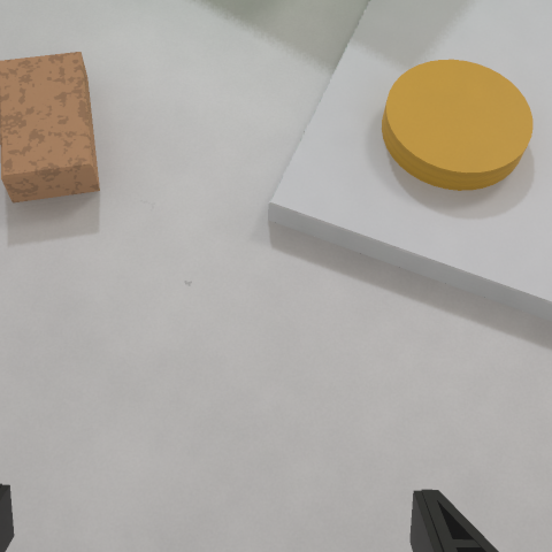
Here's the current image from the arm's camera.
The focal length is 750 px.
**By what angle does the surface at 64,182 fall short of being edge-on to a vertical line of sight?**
approximately 0 deg

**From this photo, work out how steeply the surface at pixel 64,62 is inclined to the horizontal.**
approximately 0 deg

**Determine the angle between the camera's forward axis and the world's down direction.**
approximately 29 deg

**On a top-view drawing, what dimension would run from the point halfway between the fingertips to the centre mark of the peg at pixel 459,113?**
approximately 15.4 cm

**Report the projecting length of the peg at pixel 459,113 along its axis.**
approximately 0.9 cm

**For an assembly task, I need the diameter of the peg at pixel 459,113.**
approximately 4.8 cm

